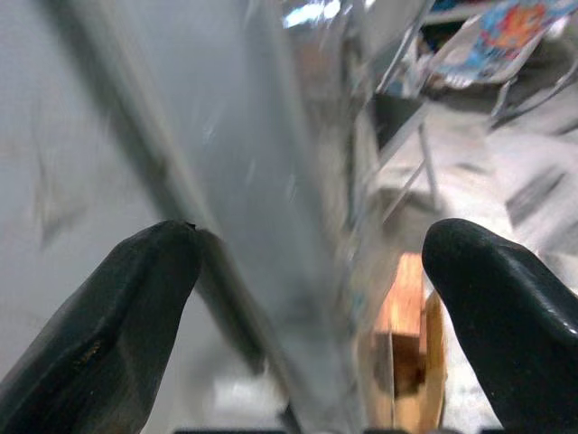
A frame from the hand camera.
**distance from camera to point (96, 106) in centimetres?**
7.9cm.

**distance from camera to point (437, 417) in centimetres?**
67.2cm.

**distance from camera to point (546, 270) in centimetres?**
7.1cm.

**distance from camera to point (145, 240) in centimetres?**
7.9cm.

